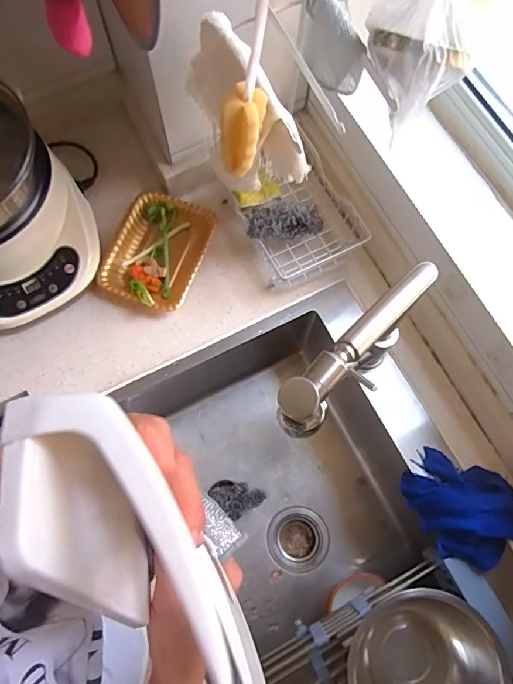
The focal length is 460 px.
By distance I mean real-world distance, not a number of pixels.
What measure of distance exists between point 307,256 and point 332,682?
62.6cm

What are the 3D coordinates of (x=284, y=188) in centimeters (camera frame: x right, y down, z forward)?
(4.5, -25.0, 76.1)

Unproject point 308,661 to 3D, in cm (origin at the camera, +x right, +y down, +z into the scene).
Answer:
(7.5, 46.0, 63.6)

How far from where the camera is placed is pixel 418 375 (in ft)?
2.329

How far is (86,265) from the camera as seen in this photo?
687 millimetres

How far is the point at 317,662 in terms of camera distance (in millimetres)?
637

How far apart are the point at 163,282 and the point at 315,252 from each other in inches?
9.62

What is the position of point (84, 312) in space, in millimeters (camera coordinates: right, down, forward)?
(-274, -47, 729)

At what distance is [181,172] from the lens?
0.744 meters

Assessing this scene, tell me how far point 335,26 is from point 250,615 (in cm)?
84.7

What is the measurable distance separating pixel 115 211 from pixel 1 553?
0.716 m

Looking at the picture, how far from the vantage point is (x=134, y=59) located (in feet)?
2.515

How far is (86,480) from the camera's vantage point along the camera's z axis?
256mm

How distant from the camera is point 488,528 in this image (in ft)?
1.922

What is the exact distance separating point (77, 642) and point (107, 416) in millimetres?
259

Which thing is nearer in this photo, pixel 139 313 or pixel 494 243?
pixel 494 243

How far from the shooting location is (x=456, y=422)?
682mm

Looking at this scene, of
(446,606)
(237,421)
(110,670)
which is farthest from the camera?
(237,421)

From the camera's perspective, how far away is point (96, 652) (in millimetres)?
379

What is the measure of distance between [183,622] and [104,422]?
0.610 ft

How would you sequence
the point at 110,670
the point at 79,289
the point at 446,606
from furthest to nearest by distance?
the point at 79,289, the point at 446,606, the point at 110,670

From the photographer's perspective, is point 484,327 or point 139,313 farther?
point 139,313
